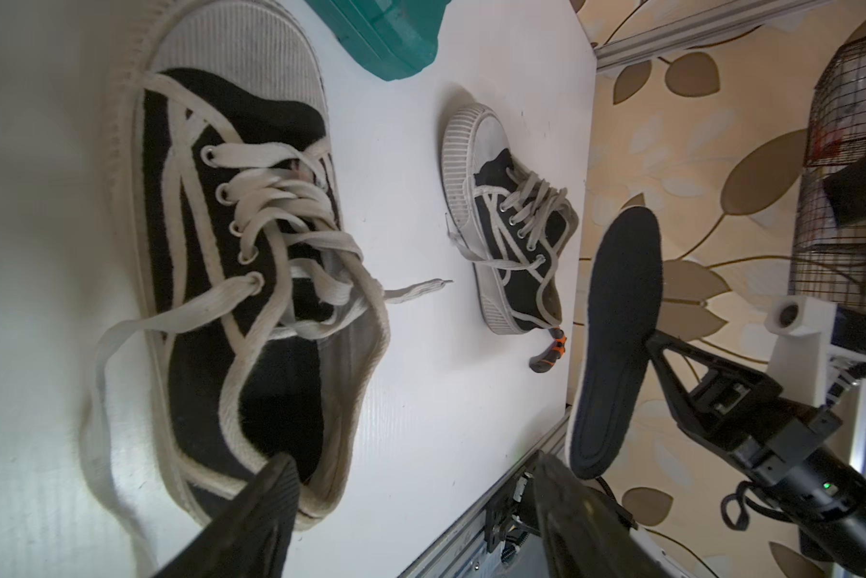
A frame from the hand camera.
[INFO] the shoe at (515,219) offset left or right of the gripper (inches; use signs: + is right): 3.7
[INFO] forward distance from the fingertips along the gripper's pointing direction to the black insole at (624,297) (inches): 7.3
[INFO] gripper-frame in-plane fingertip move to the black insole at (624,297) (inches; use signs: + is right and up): (7.2, -1.8)
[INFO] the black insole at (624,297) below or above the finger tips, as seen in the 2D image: above
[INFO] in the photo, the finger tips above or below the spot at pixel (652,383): below
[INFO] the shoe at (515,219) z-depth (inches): 12.0
